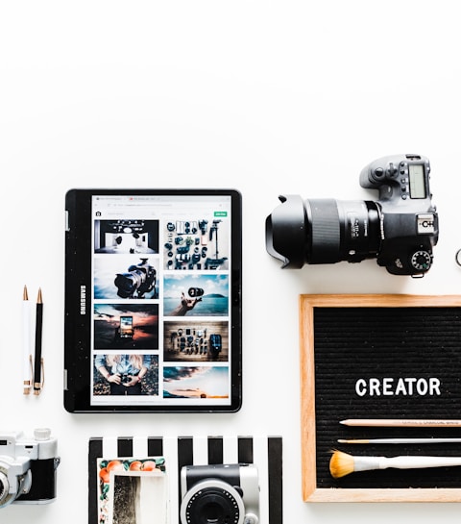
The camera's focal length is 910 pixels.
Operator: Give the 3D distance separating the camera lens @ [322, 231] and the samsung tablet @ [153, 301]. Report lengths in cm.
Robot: around 23.1 cm
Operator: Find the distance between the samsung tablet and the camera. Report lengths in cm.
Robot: around 114.2 cm
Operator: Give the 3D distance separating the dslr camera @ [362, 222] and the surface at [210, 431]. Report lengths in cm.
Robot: around 32.3 cm
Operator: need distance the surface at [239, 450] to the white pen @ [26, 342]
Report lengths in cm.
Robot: around 29.8 cm
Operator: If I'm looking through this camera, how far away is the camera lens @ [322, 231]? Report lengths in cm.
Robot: around 108.0 cm
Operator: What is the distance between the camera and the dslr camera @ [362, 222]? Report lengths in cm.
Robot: around 108.4 cm
